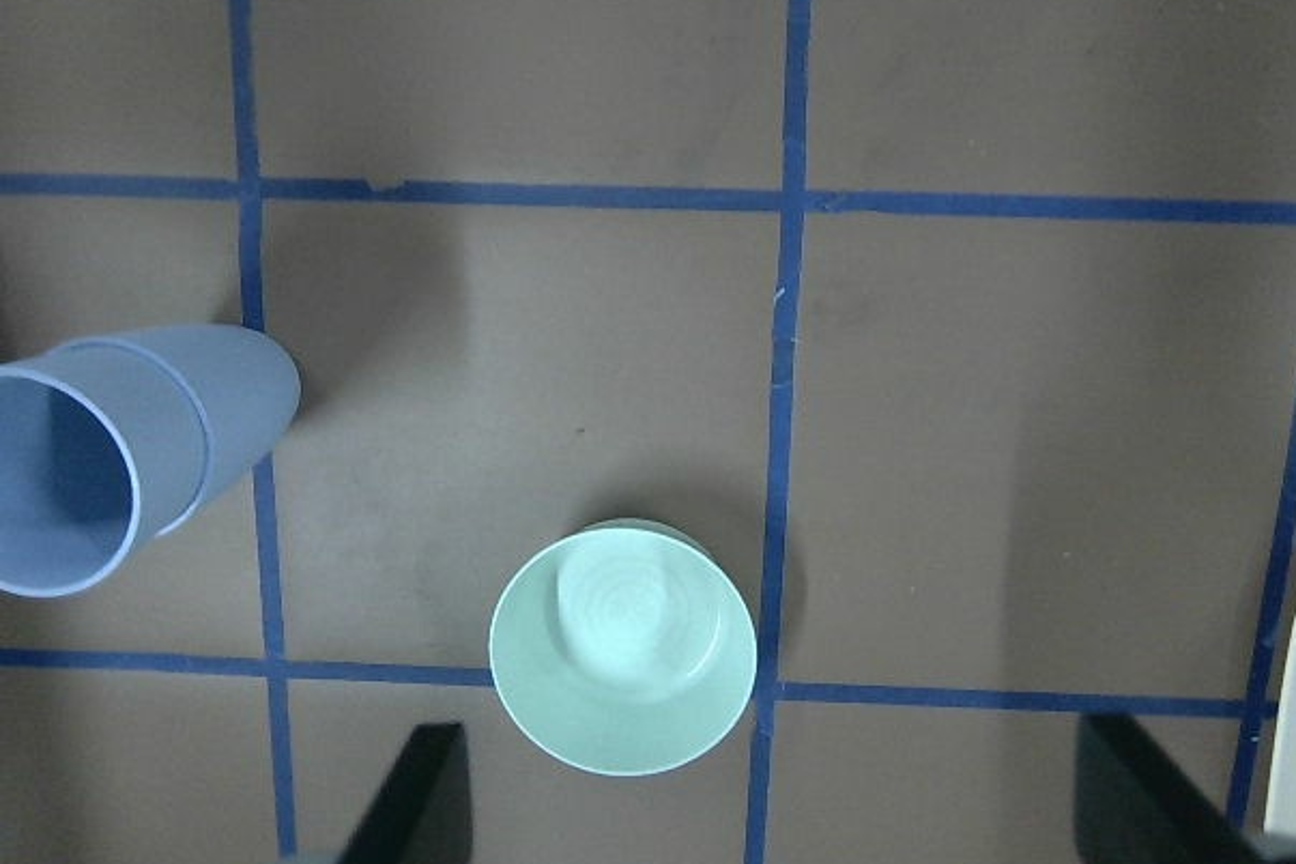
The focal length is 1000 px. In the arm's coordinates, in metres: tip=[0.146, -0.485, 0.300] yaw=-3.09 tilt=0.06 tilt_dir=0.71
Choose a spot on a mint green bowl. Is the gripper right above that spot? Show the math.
Mint green bowl: pixel (624, 632)
Where the gripper would land: (748, 410)
Gap right in the image ≈ -0.062 m
Gap up in the image ≈ -0.109 m
Image right, in the arm's axes = (cos(yaw), sin(yaw)) = (cos(-3.09), sin(-3.09)) = (-0.999, -0.052)
Image up, in the arm's axes = (-sin(yaw), cos(yaw)) = (0.052, -0.999)
Move = gap right · image right + gap up · image up = -0.062 · (-0.999, -0.052) + (-0.109) · (0.052, -0.999) = (0.056, 0.112) m
New position = tip + move = (0.146, -0.485) + (0.056, 0.112) = (0.202, -0.373) m
Distance to move = √(0.056² + 0.112²) = 0.125 m
Lined up (within 0.02 m)? 0.125 ≥ 0.02, so no
